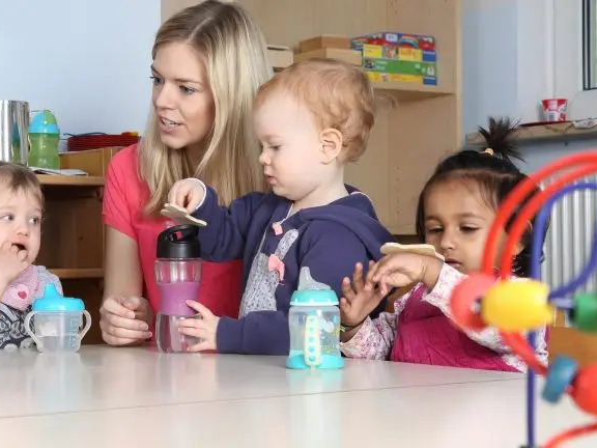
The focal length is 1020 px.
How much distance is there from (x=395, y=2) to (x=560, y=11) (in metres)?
0.75

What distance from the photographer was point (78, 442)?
693 millimetres

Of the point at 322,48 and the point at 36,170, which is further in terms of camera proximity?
the point at 322,48

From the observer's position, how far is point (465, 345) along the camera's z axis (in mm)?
1533

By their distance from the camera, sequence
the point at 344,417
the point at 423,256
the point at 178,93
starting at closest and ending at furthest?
the point at 344,417, the point at 423,256, the point at 178,93

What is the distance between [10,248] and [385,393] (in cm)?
109

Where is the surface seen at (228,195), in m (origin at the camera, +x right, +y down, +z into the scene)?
(-0.13, -0.05, 1.90)

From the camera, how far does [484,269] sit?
385mm

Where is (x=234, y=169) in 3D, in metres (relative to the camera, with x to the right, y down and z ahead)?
(-0.12, -0.10, 1.92)

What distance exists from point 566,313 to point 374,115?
51.9 inches

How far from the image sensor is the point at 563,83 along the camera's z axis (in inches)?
155

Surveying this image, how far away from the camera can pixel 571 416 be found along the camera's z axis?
31.7 inches

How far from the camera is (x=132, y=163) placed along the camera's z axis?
6.65 feet

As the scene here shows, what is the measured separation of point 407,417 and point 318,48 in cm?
328

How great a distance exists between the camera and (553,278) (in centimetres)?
378

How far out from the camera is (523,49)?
4.01 m

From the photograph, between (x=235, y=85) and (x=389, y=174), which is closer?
(x=235, y=85)

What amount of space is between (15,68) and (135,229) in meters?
1.48

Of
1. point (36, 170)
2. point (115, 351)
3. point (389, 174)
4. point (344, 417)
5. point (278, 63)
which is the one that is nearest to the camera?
point (344, 417)

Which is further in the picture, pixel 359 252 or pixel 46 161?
pixel 46 161

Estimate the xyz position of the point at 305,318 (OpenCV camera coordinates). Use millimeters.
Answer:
(8, 111, 1195)

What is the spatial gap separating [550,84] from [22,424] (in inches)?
137

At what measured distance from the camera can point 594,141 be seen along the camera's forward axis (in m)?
3.65
